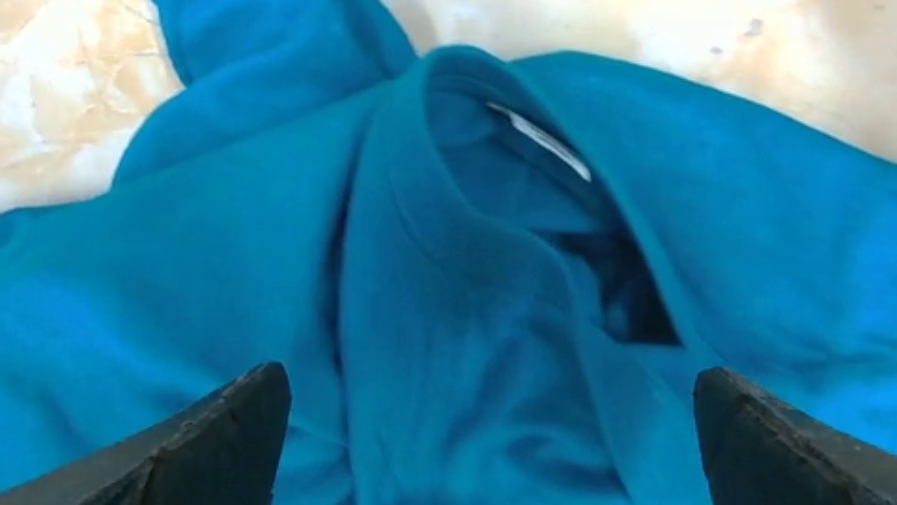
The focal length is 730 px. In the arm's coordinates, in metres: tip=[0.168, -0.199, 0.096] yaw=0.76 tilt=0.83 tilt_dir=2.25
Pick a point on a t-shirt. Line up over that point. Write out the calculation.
T-shirt: at (492, 259)
Going straight down, the gripper lands at: (485, 369)
Gap right in the picture ≈ 0.001 m
Gap up in the picture ≈ 0.026 m
Picture right, in the arm's axes = (cos(yaw), sin(yaw)) = (cos(0.76), sin(0.76)) = (0.725, 0.689)
Picture up, in the arm's axes = (-sin(yaw), cos(yaw)) = (-0.689, 0.725)
Move = gap right × picture right + gap up × picture up = 0.001 × (0.725, 0.689) + 0.026 × (-0.689, 0.725) = (-0.017, 0.020) m
Target = tip + move = (0.168, -0.199) + (-0.017, 0.020) = (0.151, -0.179) m
Distance to move = √((-0.017)² + 0.020²) = 0.026 m
Already lined up (within 0.02 m)? 0.026 ≥ 0.02, so no
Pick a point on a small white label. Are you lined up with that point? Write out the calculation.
Small white label: at (555, 146)
Going straight down, the gripper lands at: (485, 369)
Gap right in the picture ≈ 0.020 m
Gap up in the picture ≈ 0.056 m
Picture right, in the arm's axes = (cos(yaw), sin(yaw)) = (cos(0.76), sin(0.76)) = (0.725, 0.689)
Picture up, in the arm's axes = (-sin(yaw), cos(yaw)) = (-0.689, 0.725)
Move = gap right × picture right + gap up × picture up = 0.020 × (0.725, 0.689) + 0.056 × (-0.689, 0.725) = (-0.024, 0.054) m
Target = tip + move = (0.168, -0.199) + (-0.024, 0.054) = (0.144, -0.145) m
Distance to move = √((-0.024)² + 0.054²) = 0.059 m
Lined up (within 0.02 m)? 0.059 ≥ 0.02, so no
